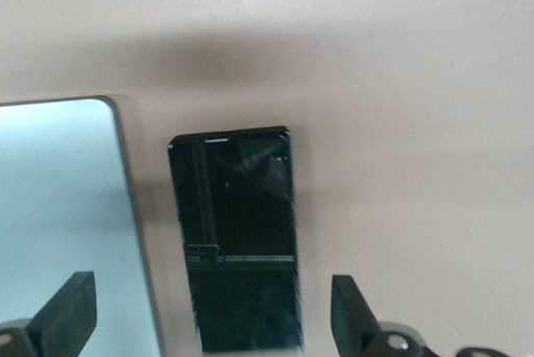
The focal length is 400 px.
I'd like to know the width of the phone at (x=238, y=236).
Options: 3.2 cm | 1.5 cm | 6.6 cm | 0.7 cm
6.6 cm
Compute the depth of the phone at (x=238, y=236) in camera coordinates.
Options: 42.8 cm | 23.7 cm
23.7 cm
